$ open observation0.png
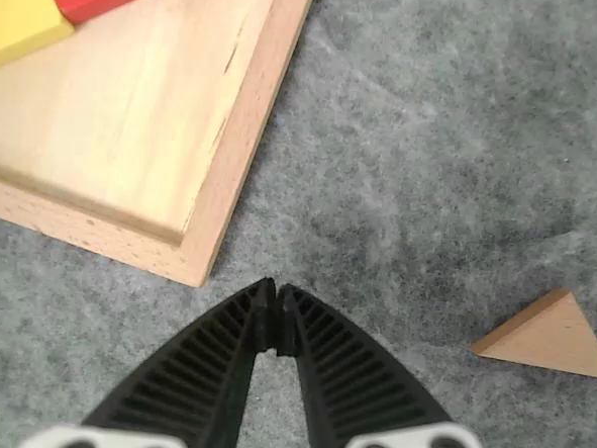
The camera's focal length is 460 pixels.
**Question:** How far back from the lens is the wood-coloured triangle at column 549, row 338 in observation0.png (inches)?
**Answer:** Approx. 5.5 inches.

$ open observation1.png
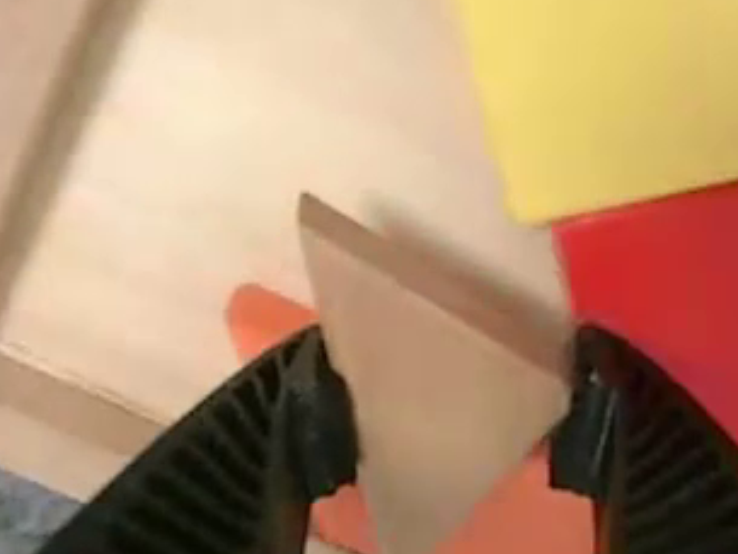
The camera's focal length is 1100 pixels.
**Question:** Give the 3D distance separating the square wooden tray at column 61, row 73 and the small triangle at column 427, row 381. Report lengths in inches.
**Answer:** Approx. 2.0 inches.

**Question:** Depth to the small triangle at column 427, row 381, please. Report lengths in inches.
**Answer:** Approx. 4.7 inches.

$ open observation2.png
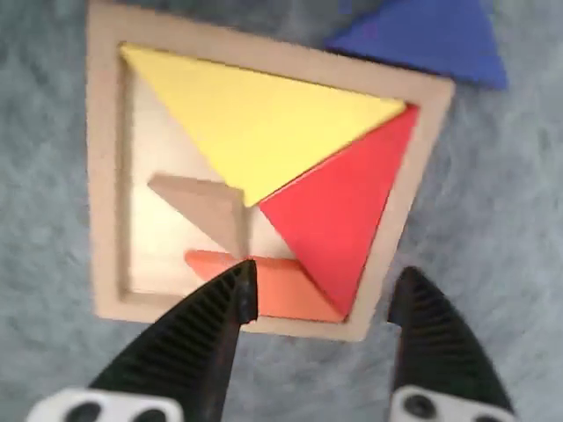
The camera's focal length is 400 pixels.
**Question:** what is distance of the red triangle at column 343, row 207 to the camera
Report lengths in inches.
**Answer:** Approx. 6.2 inches.

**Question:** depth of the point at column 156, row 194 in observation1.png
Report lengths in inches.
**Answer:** Approx. 5.1 inches.

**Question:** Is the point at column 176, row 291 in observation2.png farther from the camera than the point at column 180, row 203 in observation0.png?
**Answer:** Yes.

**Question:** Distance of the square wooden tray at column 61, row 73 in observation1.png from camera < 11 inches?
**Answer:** Yes.

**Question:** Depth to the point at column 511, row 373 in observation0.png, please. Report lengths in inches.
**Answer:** Approx. 5.8 inches.

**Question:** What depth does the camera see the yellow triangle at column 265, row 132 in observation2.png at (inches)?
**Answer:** Approx. 5.6 inches.

